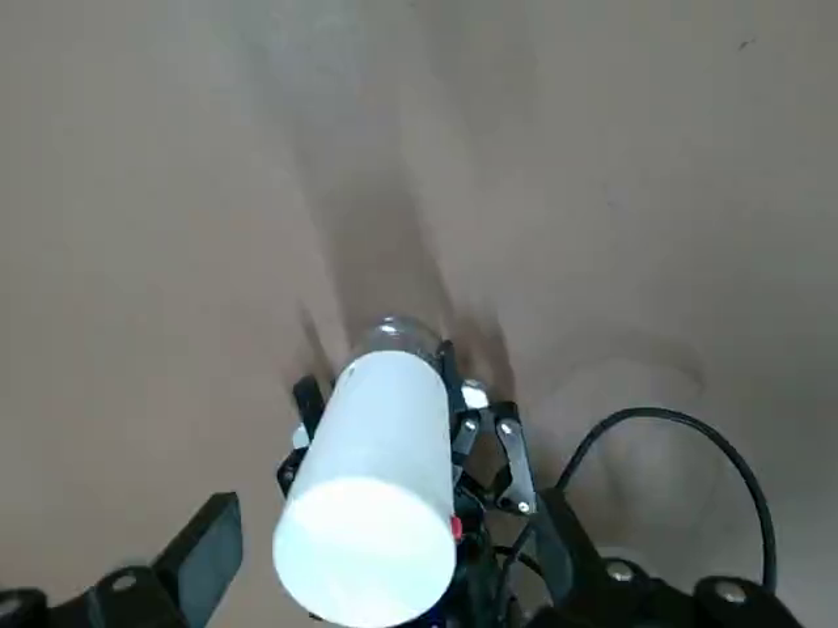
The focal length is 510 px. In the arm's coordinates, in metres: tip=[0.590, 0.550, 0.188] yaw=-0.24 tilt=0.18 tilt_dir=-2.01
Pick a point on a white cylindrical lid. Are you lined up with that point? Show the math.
White cylindrical lid: pixel (364, 550)
Going straight down, the gripper lands at: (393, 489)
Offset right in the picture ≈ -0.008 m
Offset up in the picture ≈ -0.016 m
Picture right, in the arm's axes = (cos(yaw), sin(yaw)) = (cos(-0.24), sin(-0.24)) = (0.971, -0.238)
Picture up, in the arm's axes = (-sin(yaw), cos(yaw)) = (0.238, 0.971)
Move = offset right × picture right + offset up × picture up = -0.008 × (0.971, -0.238) + (-0.016) × (0.238, 0.971) = (-0.012, -0.014) m
Goal = tip + move = (0.590, 0.550) + (-0.012, -0.014) = (0.578, 0.536) m
Length of the move = √((-0.012)² + (-0.014)²) = 0.018 m
Lined up (within 0.02 m)? 0.018 < 0.02, so yes
